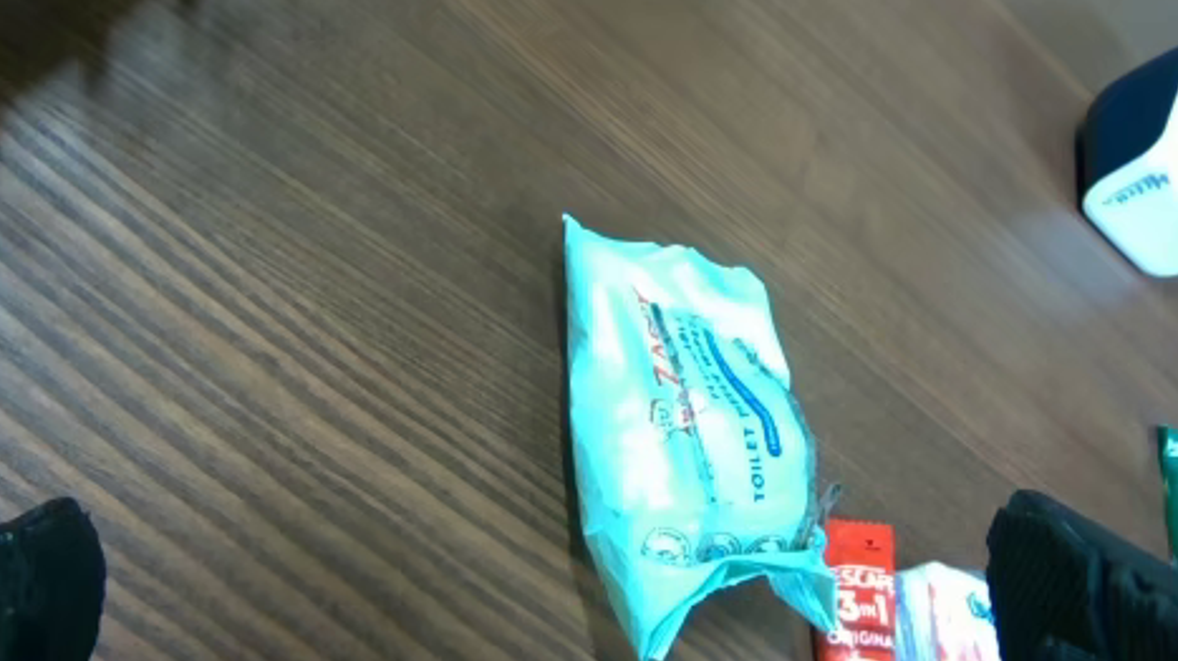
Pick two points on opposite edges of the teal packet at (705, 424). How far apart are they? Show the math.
Actual size ≈ 6.3 cm
Edges: (574, 444), (799, 410)
Size in the image = sqrt((799 - 574)^2 + (444 - 410)^2) = 228 px
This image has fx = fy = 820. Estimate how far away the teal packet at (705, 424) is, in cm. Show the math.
Depth = focal length * actual size / size in the image = 820 * 6.3 / 228 = 22.7 cm
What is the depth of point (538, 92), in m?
0.286
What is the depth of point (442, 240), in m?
0.239
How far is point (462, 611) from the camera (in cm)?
19.8
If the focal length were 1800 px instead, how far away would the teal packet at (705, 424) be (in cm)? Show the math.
Depth = focal length * actual size / size in the image = 1800 * 6.3 / 228 = 49.7 cm
